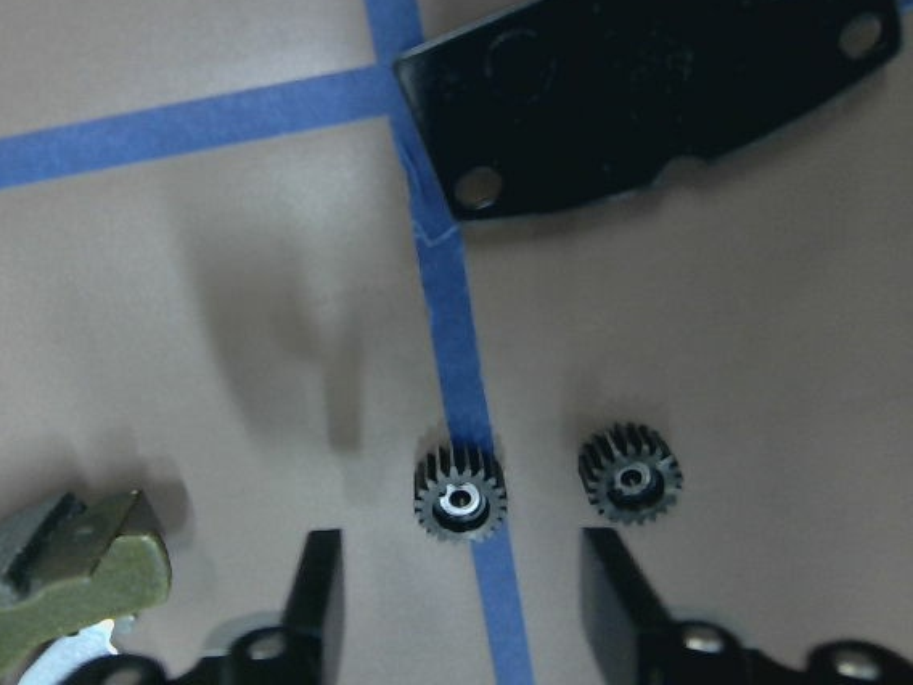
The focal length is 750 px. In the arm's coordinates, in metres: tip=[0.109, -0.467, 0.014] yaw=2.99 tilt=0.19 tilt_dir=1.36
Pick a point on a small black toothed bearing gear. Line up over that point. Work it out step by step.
Small black toothed bearing gear: at (462, 492)
Spot straight below the gripper: (456, 527)
Gap right in the picture ≈ 0.001 m
Gap up in the picture ≈ 0.007 m
Picture right, in the arm's axes = (cos(yaw), sin(yaw)) = (cos(2.99), sin(2.99)) = (-0.989, 0.151)
Picture up, in the arm's axes = (-sin(yaw), cos(yaw)) = (-0.151, -0.989)
Move = gap right * picture right + gap up * picture up = 0.001 * (-0.989, 0.151) + 0.007 * (-0.151, -0.989) = (-0.002, -0.007) m
Target = tip + move = (0.109, -0.467) + (-0.002, -0.007) = (0.107, -0.474) m
Length of the move = sqrt((-0.002)^2 + (-0.007)^2) = 0.007 m
Lined up before moving (within 0.02 m)? 0.007 < 0.02, so yes
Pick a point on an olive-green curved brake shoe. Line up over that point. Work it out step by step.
Olive-green curved brake shoe: at (29, 607)
Spot straight below the gripper: (456, 527)
Gap right in the picture ≈ -0.098 m
Gap up in the picture ≈ -0.010 m
Picture right, in the arm's axes = (cos(yaw), sin(yaw)) = (cos(2.99), sin(2.99)) = (-0.989, 0.151)
Picture up, in the arm's axes = (-sin(yaw), cos(yaw)) = (-0.151, -0.989)
Move = gap right * picture right + gap up * picture up = -0.098 * (-0.989, 0.151) + (-0.010) * (-0.151, -0.989) = (0.098, -0.005) m
Target = tip + move = (0.109, -0.467) + (0.098, -0.005) = (0.207, -0.472) m
Length of the move = sqrt(0.098^2 + (-0.005)^2) = 0.098 m
Lined up before moving (within 0.02 m)? 0.098 >= 0.02, so no
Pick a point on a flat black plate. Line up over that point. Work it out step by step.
Flat black plate: at (656, 66)
Spot straight below the gripper: (456, 527)
Gap right in the picture ≈ 0.037 m
Gap up in the picture ≈ 0.102 m
Picture right, in the arm's axes = (cos(yaw), sin(yaw)) = (cos(2.99), sin(2.99)) = (-0.989, 0.151)
Picture up, in the arm's axes = (-sin(yaw), cos(yaw)) = (-0.151, -0.989)
Move = gap right * picture right + gap up * picture up = 0.037 * (-0.989, 0.151) + 0.102 * (-0.151, -0.989) = (-0.052, -0.095) m
Target = tip + move = (0.109, -0.467) + (-0.052, -0.095) = (0.057, -0.562) m
Length of the move = sqrt((-0.052)^2 + (-0.095)^2) = 0.108 m
Lined up before moving (within 0.02 m)? 0.108 >= 0.02, so no
